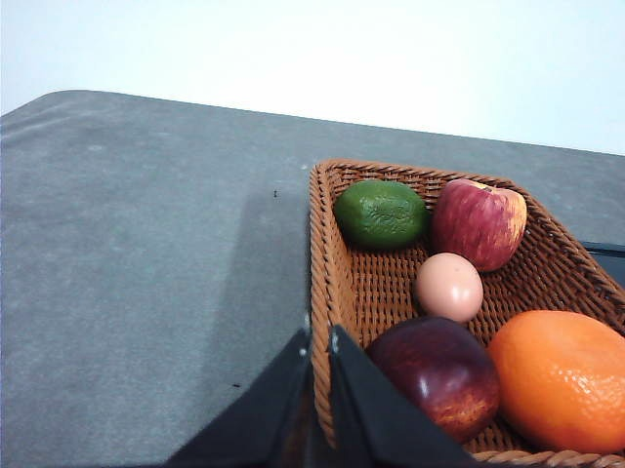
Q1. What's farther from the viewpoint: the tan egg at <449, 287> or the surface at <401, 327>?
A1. tan egg at <449, 287>

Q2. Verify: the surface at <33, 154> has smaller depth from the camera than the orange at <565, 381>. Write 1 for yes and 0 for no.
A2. 0

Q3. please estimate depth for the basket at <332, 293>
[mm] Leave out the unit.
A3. 236

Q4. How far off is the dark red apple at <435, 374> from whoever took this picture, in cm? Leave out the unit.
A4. 19.3

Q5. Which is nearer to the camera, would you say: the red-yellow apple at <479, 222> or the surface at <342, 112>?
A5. red-yellow apple at <479, 222>

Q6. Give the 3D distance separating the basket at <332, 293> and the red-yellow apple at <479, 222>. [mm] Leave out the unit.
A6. 154

